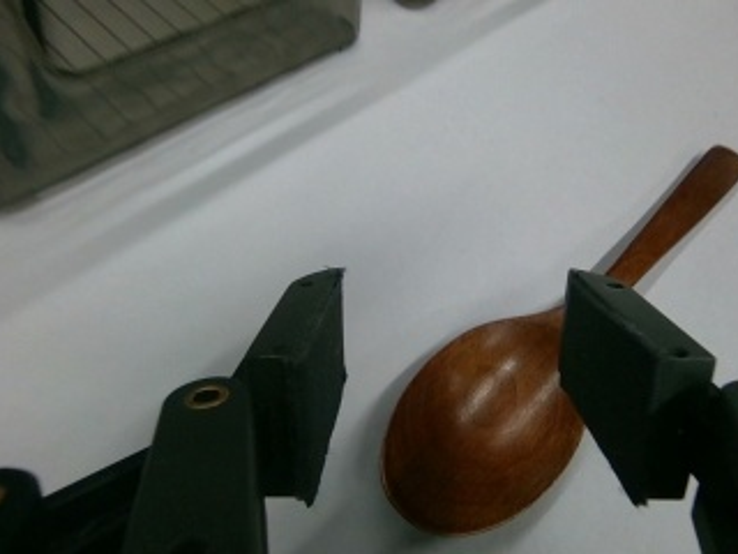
Q: Tell me the distance from the camera to the wooden spoon at (499, 416).
A: 110 mm
Q: Okay, how far behind the spot at pixel (28, 102) does the spot at pixel (270, 169) sit?
A: 38 mm
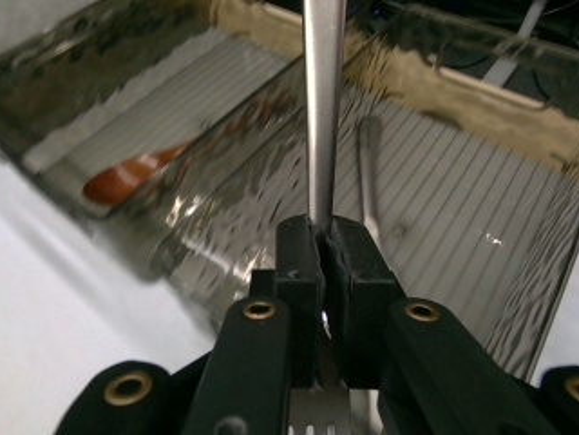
Q: Tell me the distance from the camera to the spot at pixel (58, 211).
A: 287 mm
Q: Okay, how far behind the spot at pixel (109, 37) does the spot at pixel (178, 33) sit?
A: 56 mm
